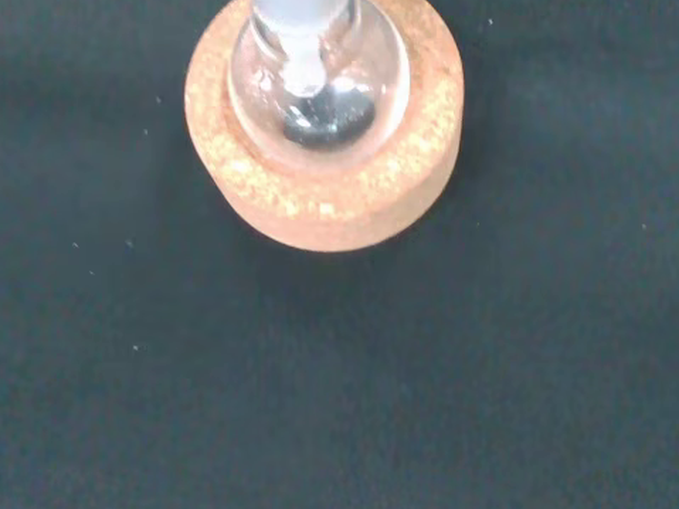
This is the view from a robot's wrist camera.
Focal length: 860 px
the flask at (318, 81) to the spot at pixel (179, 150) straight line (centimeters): 6.8
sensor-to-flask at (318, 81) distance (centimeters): 22.4
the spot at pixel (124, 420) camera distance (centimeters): 25.0
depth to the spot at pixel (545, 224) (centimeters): 25.7
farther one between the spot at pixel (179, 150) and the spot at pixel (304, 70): spot at pixel (179, 150)
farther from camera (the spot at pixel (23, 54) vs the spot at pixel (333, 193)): spot at pixel (23, 54)
